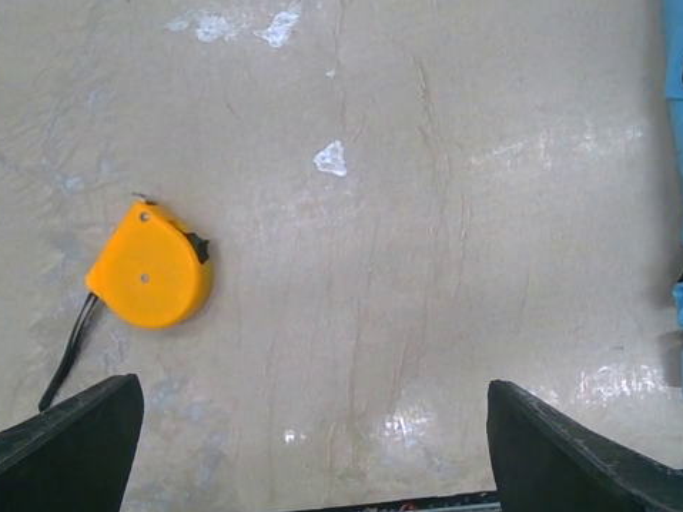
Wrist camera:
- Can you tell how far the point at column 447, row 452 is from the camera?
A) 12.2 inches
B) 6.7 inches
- A)
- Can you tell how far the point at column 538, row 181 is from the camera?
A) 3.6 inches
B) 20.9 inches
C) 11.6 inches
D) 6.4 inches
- C)
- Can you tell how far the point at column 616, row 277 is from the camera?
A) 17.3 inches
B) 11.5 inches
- B)
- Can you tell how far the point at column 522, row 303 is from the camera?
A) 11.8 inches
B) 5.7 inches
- A)
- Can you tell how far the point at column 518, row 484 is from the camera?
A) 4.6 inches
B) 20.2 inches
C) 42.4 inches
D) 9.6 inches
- A)
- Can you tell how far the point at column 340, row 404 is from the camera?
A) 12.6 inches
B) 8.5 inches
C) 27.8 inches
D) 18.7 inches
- A)
